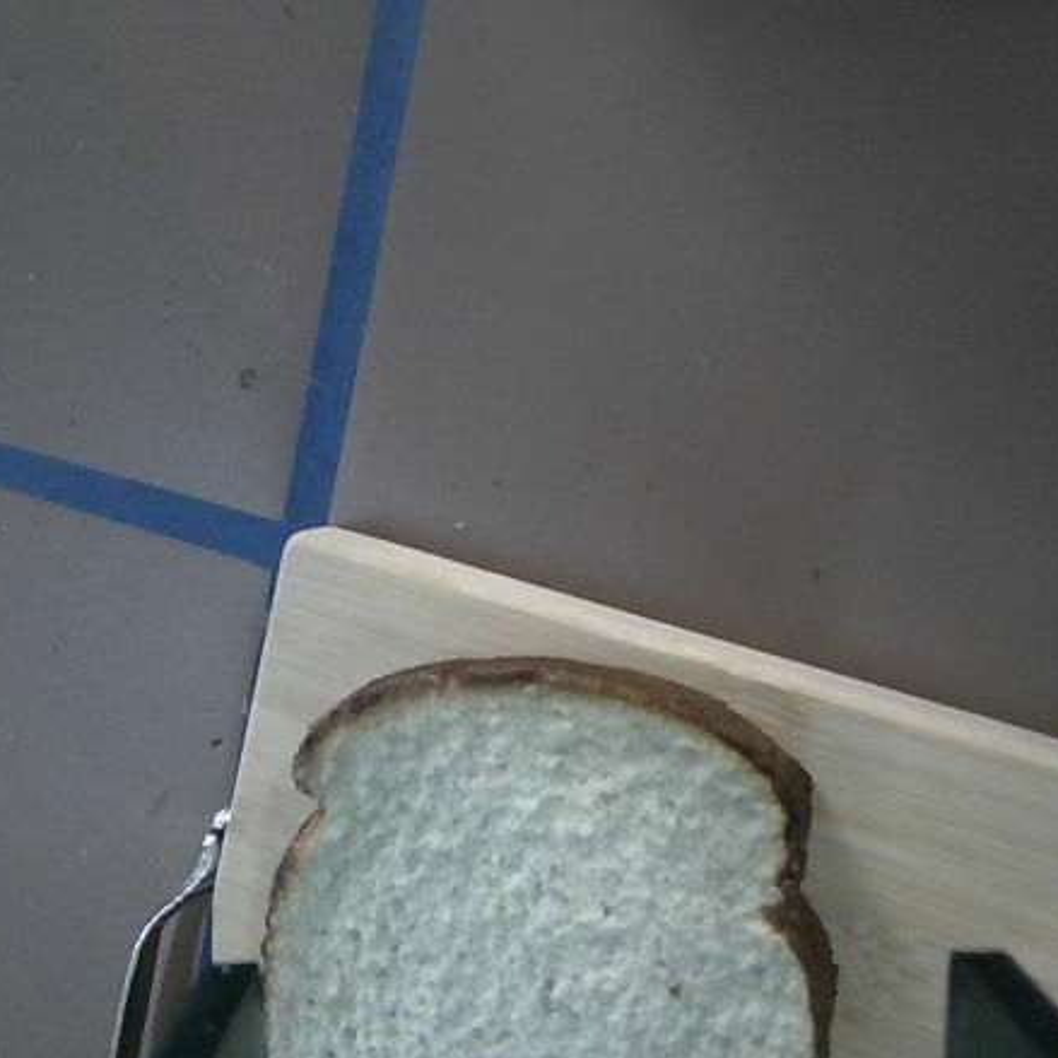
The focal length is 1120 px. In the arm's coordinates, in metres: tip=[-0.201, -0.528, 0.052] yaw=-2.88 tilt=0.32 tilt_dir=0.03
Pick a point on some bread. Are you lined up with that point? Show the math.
Bread: pixel (545, 941)
Going straight down, the gripper lands at: (632, 927)
Offset right in the picture ≈ -0.015 m
Offset up in the picture ≈ -0.004 m
Picture right, in the arm's axes = (cos(yaw), sin(yaw)) = (cos(-2.88), sin(-2.88)) = (-0.966, -0.259)
Picture up, in the arm's axes = (-sin(yaw), cos(yaw)) = (0.259, -0.966)
Move = offset right · picture right + offset up · picture up = -0.015 · (-0.966, -0.259) + (-0.004) · (0.259, -0.966) = (0.013, 0.008) m
New position = tip + move = (-0.201, -0.528) + (0.013, 0.008) = (-0.188, -0.520) m
Distance to move = √(0.013² + 0.008²) = 0.015 m
Lined up (within 0.02 m)? 0.015 < 0.02, so yes
